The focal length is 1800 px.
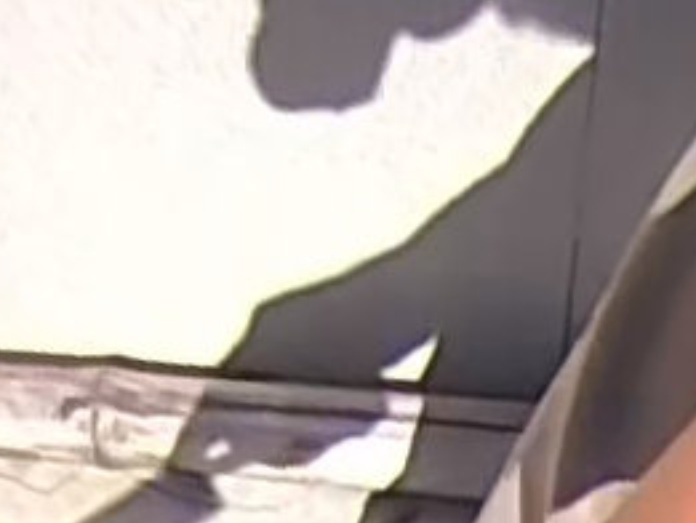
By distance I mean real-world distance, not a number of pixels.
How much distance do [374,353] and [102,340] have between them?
0.128 metres

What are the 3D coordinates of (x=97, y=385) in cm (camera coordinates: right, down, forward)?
(-11.0, 5.4, 78.4)

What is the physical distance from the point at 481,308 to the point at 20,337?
8.60 inches

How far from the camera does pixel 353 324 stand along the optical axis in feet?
2.655

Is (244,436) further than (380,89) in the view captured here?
Yes

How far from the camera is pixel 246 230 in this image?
2.539 feet

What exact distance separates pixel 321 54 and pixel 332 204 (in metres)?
0.084

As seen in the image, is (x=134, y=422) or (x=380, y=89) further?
(x=134, y=422)

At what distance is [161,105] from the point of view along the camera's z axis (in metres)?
0.721

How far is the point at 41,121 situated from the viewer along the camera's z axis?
0.737 meters

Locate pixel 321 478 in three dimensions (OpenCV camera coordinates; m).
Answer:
(-0.012, 0.095, 0.788)

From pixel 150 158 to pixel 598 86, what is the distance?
0.185 meters

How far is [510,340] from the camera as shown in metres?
0.802

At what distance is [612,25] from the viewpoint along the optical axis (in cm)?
68.0

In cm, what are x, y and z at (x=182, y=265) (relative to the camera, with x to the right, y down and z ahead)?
(-7.3, 0.2, 79.5)

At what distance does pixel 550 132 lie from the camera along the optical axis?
71.7 centimetres

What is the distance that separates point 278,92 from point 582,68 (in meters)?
0.118

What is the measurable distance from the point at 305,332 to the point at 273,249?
53 mm

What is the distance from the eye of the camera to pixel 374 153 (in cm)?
73.1

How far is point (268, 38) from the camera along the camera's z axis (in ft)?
2.259

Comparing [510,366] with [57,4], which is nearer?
[57,4]
